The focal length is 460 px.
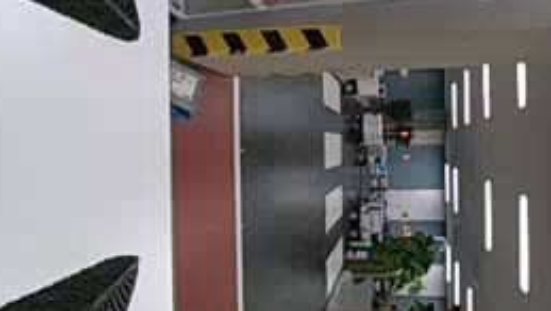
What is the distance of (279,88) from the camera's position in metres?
4.267

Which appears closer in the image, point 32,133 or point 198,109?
point 32,133

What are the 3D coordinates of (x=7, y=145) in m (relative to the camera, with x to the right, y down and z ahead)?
(-0.169, -0.006, 0.307)

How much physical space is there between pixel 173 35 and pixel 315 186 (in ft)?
13.306

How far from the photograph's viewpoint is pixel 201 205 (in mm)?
2754

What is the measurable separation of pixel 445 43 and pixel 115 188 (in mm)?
1956

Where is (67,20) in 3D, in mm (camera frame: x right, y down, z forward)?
(-154, -101, 355)

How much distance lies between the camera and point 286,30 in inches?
81.24

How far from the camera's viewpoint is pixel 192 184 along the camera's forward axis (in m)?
2.651

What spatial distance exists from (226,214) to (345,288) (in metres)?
5.388

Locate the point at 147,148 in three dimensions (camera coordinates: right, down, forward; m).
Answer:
(-0.122, -0.007, 0.457)

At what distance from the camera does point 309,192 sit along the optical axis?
5596 millimetres

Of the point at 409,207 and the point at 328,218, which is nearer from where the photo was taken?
the point at 328,218

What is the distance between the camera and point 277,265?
164.81 inches

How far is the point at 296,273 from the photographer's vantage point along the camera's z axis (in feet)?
16.031

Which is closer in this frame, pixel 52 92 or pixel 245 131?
pixel 52 92

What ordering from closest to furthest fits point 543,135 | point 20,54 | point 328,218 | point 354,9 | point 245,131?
1. point 20,54
2. point 354,9
3. point 245,131
4. point 543,135
5. point 328,218

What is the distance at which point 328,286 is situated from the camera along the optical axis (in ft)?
22.509

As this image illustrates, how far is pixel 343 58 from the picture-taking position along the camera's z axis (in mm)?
2356

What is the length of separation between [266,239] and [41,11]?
12.055ft

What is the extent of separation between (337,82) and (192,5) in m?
6.244

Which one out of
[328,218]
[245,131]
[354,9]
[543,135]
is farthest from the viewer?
[328,218]

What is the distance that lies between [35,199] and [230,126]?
9.335ft
